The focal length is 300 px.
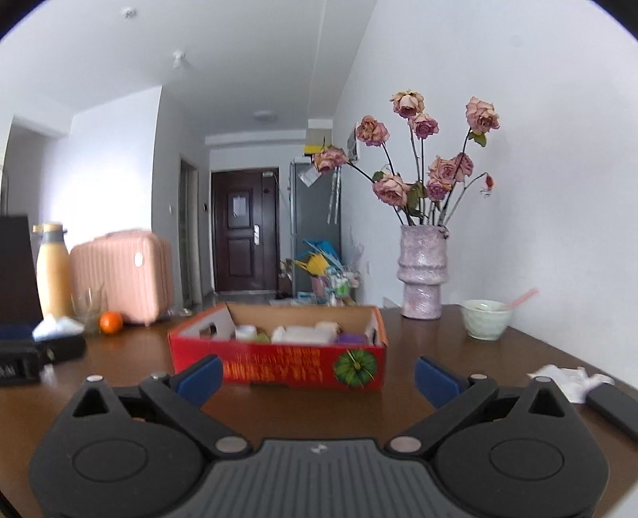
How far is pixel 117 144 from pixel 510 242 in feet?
11.437

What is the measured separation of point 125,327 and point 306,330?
512 mm

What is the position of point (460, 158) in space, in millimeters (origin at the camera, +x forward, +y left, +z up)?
(593, -328, 302)

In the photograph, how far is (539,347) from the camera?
481mm

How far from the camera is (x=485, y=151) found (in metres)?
0.678

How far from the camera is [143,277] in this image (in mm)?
657

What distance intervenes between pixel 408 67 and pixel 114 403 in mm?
1545

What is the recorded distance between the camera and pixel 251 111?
11.344 feet

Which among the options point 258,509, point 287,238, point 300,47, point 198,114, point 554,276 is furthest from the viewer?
point 287,238

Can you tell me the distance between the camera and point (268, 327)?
0.628 meters

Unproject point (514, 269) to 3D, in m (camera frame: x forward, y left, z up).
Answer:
(0.626, -0.484, 0.044)

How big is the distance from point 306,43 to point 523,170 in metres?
2.394

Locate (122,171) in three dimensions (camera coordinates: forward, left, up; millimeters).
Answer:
(2431, 2082, 1214)

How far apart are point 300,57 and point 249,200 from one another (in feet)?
9.547

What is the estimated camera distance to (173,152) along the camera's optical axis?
2.998 m

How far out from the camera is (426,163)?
3.549ft

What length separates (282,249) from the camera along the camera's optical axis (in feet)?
16.434

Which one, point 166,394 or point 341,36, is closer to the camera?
point 166,394

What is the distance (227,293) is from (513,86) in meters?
4.856

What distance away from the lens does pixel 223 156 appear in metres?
4.589

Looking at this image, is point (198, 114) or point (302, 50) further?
point (198, 114)

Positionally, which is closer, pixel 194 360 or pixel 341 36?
pixel 194 360

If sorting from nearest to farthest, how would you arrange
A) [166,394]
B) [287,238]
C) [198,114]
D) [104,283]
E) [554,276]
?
[166,394] → [554,276] → [104,283] → [198,114] → [287,238]
